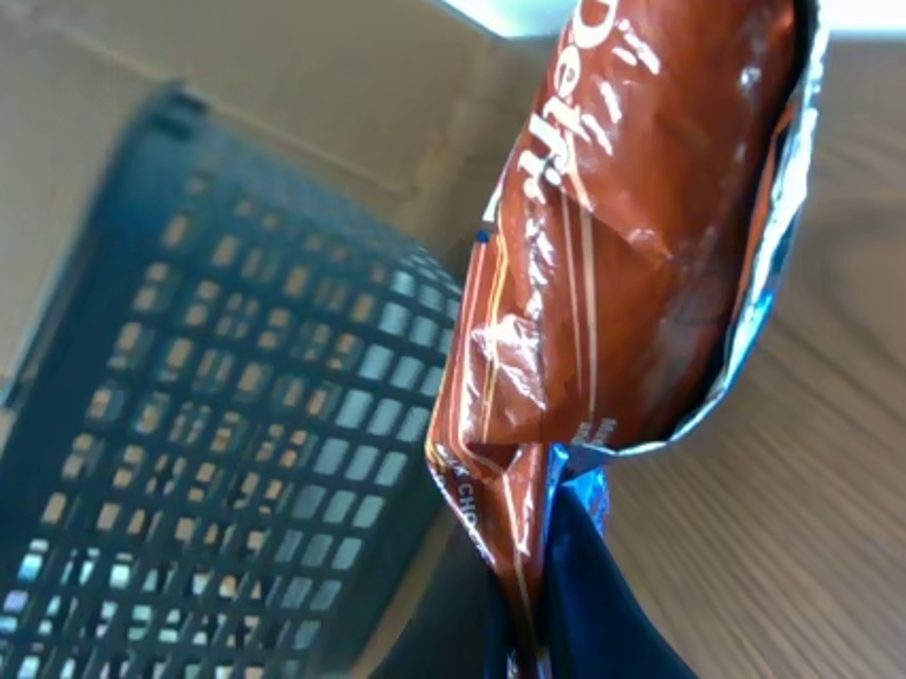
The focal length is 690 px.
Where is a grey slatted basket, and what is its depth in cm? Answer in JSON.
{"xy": [200, 523], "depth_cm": 42.8}
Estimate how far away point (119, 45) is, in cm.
73.1
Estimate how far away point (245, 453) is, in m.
0.422
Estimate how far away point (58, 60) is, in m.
0.716
